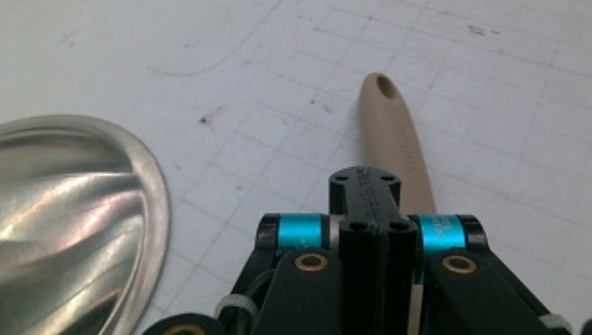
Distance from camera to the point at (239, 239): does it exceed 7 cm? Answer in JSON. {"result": true}
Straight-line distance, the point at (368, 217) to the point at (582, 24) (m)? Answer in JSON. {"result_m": 0.197}
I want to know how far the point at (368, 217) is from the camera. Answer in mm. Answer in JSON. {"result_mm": 75}
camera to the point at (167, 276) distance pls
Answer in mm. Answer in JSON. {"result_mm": 148}
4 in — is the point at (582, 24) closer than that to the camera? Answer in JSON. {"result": false}
